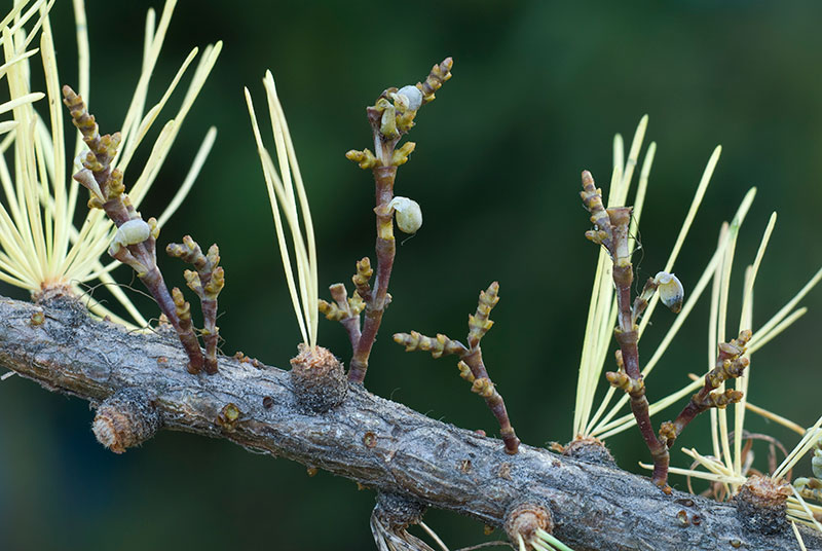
From end to end, how long is the reddish-brown stem segment near 627,319?
Answer: 2.9 centimeters
